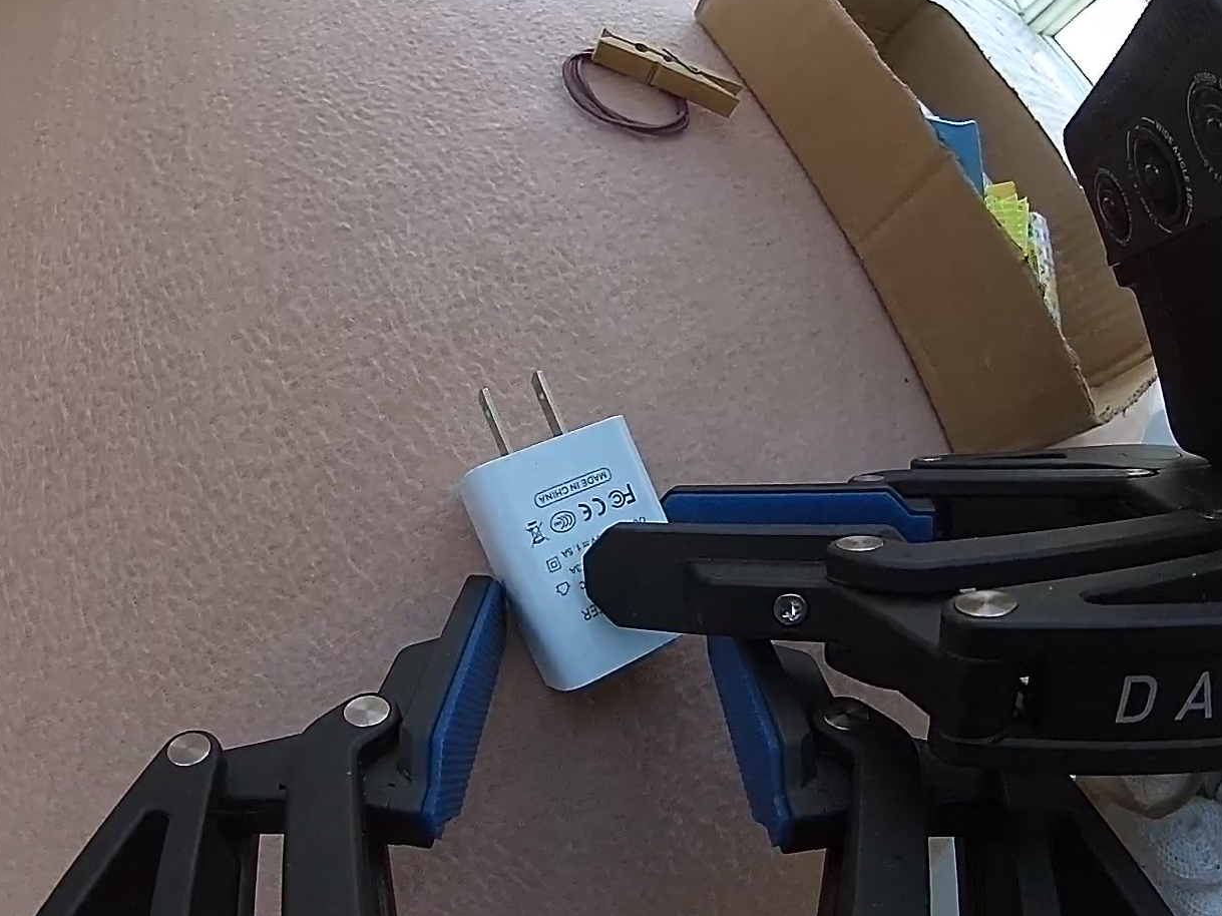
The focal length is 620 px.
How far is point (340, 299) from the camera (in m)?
0.14
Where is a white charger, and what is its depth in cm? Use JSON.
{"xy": [538, 505], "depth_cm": 11.6}
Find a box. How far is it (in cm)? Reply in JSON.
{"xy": [833, 43], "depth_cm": 19.5}
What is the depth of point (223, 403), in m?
0.12
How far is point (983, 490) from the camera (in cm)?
11.2
